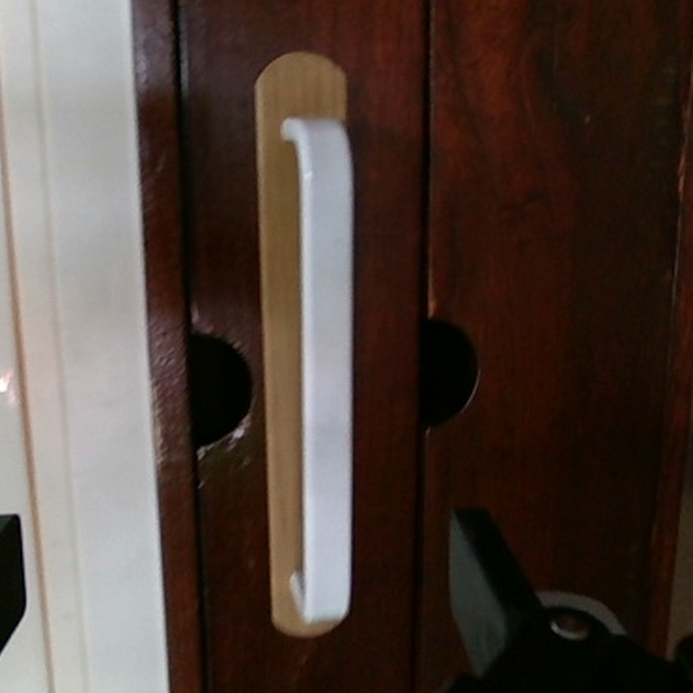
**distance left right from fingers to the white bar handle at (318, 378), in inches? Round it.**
I'd say 1 inch right.

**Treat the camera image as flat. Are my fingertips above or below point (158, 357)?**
In the camera image, the fingertips are below point (158, 357).

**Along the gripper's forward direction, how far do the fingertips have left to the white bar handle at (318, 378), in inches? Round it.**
2 inches in the pointing direction.

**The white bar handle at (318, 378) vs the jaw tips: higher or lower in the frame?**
The white bar handle at (318, 378) is higher in the frame.

